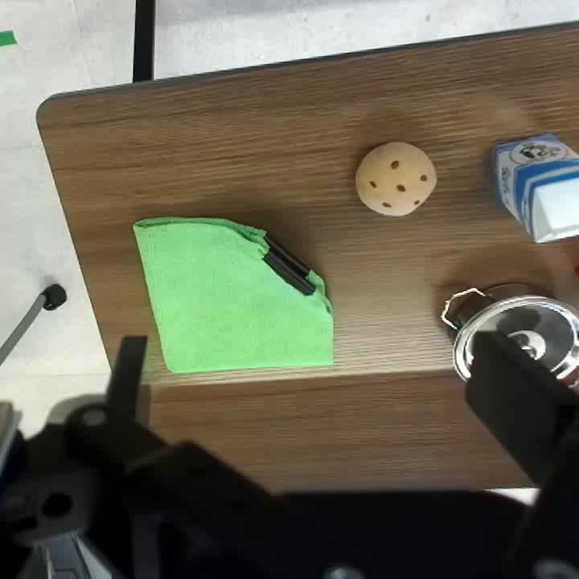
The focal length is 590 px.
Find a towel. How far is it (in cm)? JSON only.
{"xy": [228, 309], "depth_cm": 50.3}
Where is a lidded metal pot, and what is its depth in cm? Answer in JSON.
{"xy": [534, 334], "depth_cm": 47.0}
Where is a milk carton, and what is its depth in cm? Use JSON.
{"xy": [554, 186], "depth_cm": 34.3}
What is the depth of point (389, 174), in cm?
40.7
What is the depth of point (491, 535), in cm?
8.6
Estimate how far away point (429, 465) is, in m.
0.600
